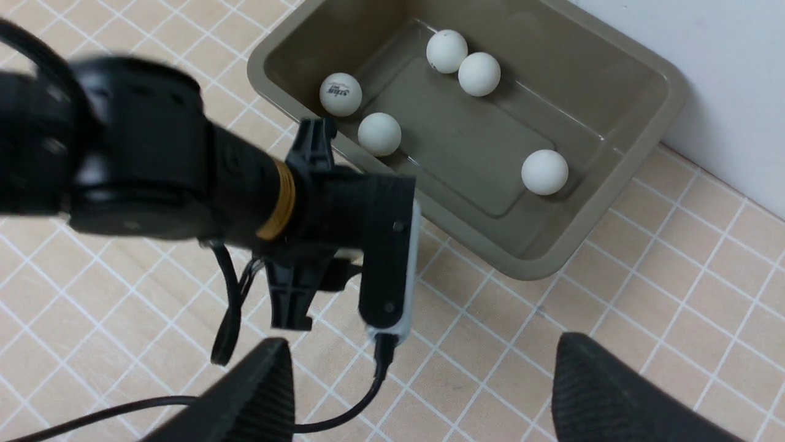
Q1. Can the hand, opened 22 millimeters, get around the white table tennis ball @ (543, 170)?
Options: No | Yes
A1. No

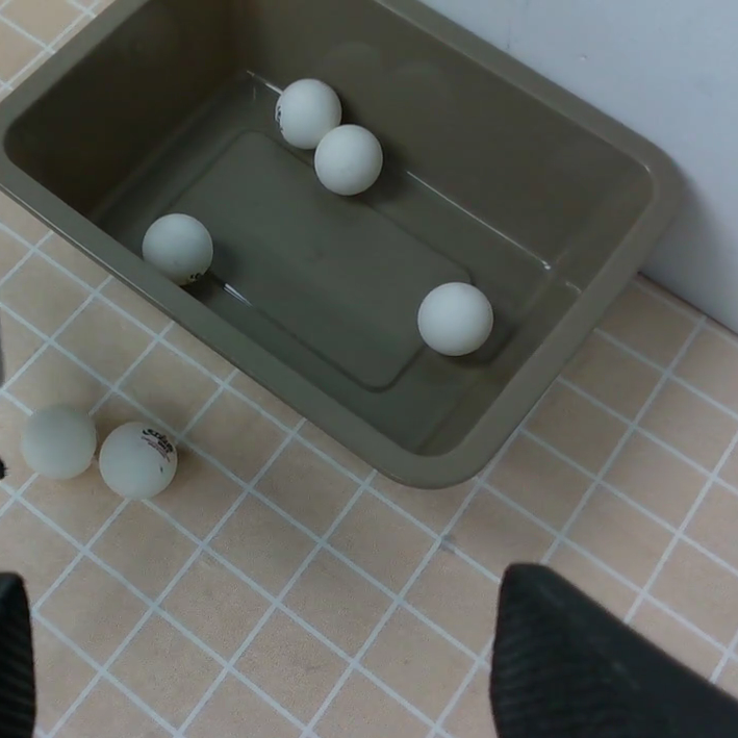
Q2. Can the hand, opened 88 millimeters, get around the plain ball @ (350, 154)?
Options: Yes | No
A2. Yes

